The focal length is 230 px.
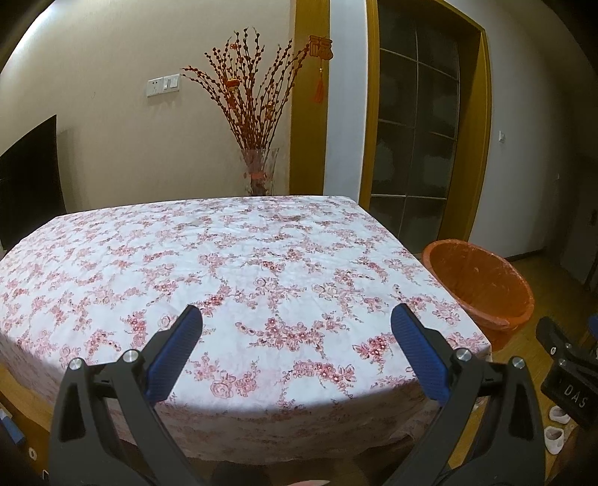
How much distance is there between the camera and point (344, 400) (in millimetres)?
161

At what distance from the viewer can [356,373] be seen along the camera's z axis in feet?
0.60

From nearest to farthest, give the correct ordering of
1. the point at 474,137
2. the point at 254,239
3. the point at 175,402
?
the point at 175,402 → the point at 254,239 → the point at 474,137

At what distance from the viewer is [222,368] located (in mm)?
181

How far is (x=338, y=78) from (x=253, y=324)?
1065 mm

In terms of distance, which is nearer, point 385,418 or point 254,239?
point 385,418

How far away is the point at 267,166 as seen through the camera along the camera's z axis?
69.0 centimetres

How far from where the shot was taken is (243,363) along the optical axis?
19.0 cm

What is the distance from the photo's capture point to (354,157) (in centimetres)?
103.6

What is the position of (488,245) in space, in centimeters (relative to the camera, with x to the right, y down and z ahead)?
(174.9, 0.9, 156.0)

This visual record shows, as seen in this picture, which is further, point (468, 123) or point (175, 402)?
point (468, 123)

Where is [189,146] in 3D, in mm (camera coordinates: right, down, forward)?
(-485, -438, 888)

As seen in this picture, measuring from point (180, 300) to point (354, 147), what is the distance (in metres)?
1.01

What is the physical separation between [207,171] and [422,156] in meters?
1.41

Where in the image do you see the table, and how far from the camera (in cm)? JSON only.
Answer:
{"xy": [232, 262], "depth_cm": 34.3}

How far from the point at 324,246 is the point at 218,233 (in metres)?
0.20

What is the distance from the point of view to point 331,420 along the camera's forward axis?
16.8 cm

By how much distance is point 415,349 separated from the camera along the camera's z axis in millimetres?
85
